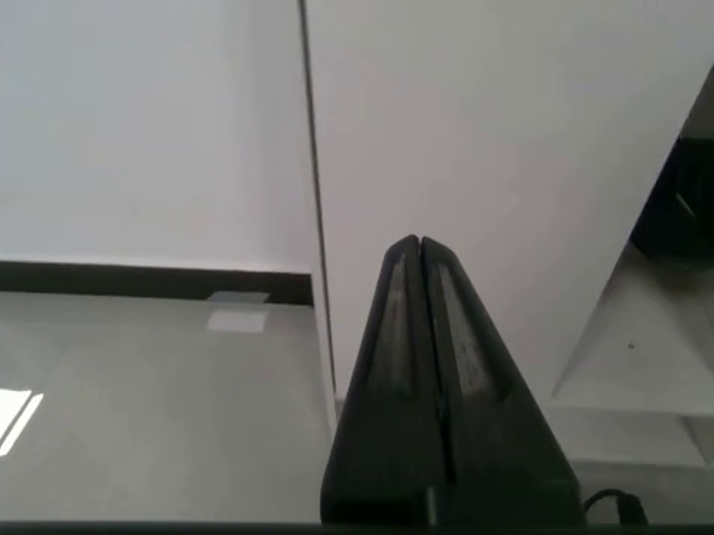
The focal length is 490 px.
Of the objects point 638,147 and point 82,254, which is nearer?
point 638,147

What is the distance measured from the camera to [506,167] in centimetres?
34.9

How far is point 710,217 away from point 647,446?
1.088ft

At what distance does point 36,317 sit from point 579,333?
801 mm

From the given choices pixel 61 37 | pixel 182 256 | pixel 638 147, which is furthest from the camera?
pixel 182 256

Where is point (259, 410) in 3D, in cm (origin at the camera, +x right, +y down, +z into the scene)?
(-13.5, 20.0, 68.3)

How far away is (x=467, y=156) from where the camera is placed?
34.5 centimetres

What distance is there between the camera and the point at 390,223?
0.386 m

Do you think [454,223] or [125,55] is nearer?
[454,223]

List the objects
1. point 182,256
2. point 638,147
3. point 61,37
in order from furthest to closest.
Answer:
point 182,256 → point 61,37 → point 638,147

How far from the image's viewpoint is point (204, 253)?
767 millimetres

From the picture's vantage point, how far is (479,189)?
36.3 centimetres

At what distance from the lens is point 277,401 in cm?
69.0

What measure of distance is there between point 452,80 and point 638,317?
0.473 meters

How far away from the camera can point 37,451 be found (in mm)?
657

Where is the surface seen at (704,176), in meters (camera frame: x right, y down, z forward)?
(0.344, -0.091, 0.463)

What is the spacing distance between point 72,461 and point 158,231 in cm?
33.2

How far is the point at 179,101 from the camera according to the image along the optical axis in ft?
1.978

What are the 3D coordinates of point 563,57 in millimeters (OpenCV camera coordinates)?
(127, -130, 295)

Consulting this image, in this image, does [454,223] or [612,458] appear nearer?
[454,223]

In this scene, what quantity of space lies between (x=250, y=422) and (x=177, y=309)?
0.242 meters

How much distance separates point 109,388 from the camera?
27.97 inches

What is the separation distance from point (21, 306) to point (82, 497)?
36.0 centimetres
